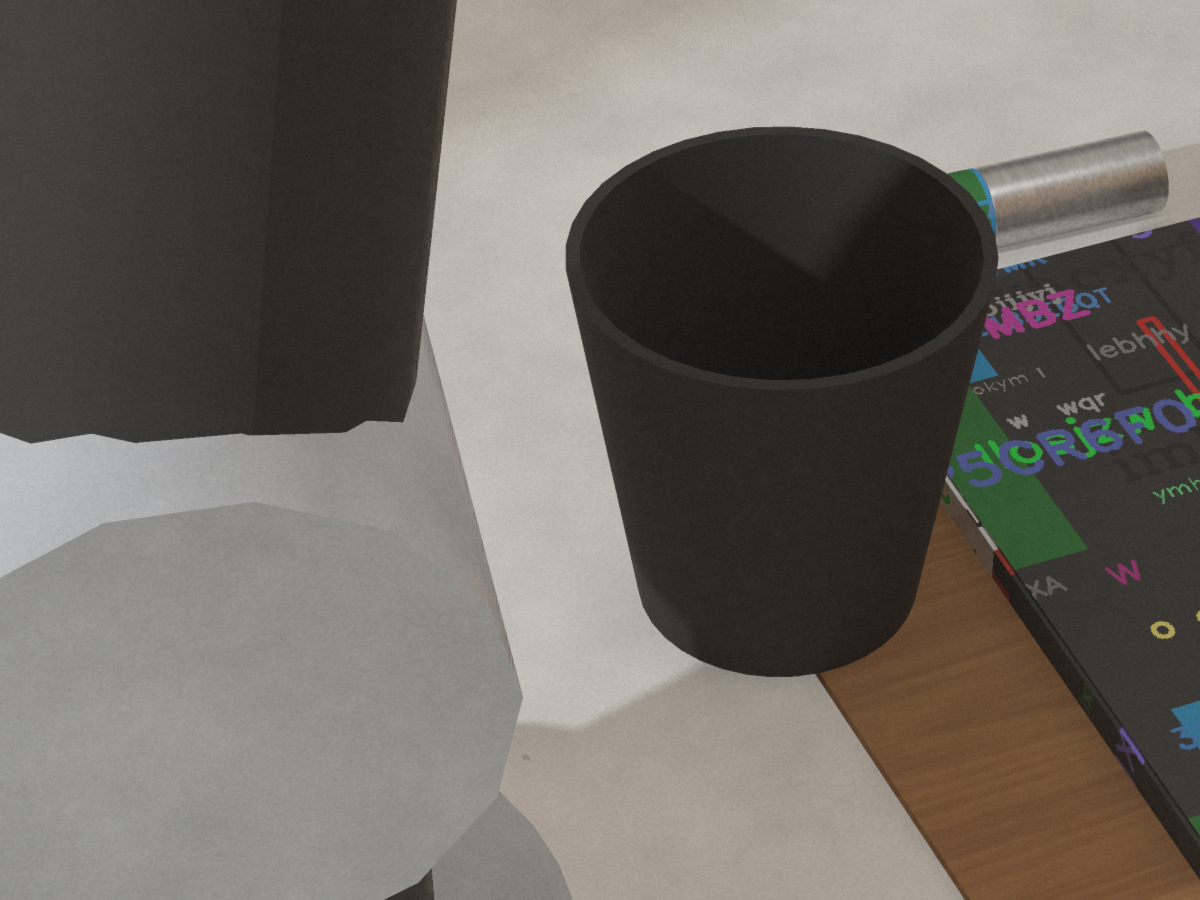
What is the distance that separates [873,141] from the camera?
2.365 ft

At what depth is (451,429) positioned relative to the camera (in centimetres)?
57.1

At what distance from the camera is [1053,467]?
764 mm

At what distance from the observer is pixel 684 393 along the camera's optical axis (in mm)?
667

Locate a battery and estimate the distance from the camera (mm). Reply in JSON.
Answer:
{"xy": [1070, 187], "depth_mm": 835}

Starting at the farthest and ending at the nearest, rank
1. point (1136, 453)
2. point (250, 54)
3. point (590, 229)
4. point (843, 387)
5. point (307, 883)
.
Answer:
1. point (1136, 453)
2. point (590, 229)
3. point (843, 387)
4. point (307, 883)
5. point (250, 54)

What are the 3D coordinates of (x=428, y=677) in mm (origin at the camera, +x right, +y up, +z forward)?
(-26, -35, 522)

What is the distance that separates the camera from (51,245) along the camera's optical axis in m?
0.485

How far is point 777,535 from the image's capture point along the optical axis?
692 millimetres

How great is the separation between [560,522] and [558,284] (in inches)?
3.48

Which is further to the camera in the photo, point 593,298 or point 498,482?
point 498,482

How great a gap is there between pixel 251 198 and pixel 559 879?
0.210 metres

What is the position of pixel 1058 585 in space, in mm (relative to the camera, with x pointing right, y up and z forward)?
(100, -29, 735)

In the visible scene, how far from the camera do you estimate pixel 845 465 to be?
67.8cm

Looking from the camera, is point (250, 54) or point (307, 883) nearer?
point (250, 54)

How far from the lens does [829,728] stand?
0.720 metres

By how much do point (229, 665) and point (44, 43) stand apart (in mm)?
103
